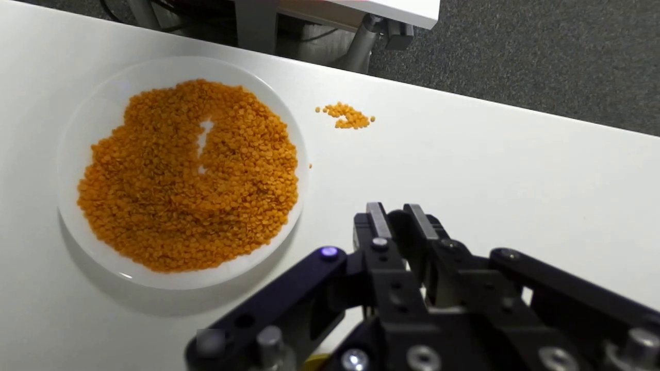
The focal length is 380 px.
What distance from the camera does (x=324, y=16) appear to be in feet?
2.205

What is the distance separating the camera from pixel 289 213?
285mm

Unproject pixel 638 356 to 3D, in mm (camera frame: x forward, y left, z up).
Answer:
(90, -74, -41)

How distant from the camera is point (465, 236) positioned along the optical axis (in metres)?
0.340

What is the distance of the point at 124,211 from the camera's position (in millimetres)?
273

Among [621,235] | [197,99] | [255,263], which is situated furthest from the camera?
[621,235]

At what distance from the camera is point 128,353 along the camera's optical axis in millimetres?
268

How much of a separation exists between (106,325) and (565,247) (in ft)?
1.314

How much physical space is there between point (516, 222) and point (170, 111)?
0.322m

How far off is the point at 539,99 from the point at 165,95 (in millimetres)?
1424

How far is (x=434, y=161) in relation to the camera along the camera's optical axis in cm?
35.0

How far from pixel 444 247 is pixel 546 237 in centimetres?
28.6

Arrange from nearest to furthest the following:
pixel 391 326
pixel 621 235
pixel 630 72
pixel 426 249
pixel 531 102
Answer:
1. pixel 391 326
2. pixel 426 249
3. pixel 621 235
4. pixel 531 102
5. pixel 630 72

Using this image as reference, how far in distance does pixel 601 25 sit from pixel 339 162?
68.31 inches

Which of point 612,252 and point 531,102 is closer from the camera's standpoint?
point 612,252

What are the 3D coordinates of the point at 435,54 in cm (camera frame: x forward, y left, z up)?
(132.8, -37.6, 47.3)

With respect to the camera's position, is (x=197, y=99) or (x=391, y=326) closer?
(x=391, y=326)

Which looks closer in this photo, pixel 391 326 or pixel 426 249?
pixel 391 326

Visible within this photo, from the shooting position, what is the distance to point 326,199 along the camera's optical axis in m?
0.322

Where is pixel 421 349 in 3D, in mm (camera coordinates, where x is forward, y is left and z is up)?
(75, -18, -33)

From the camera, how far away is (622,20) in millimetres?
1548

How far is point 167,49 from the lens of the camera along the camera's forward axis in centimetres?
32.3

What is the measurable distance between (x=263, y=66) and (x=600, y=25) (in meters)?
1.743
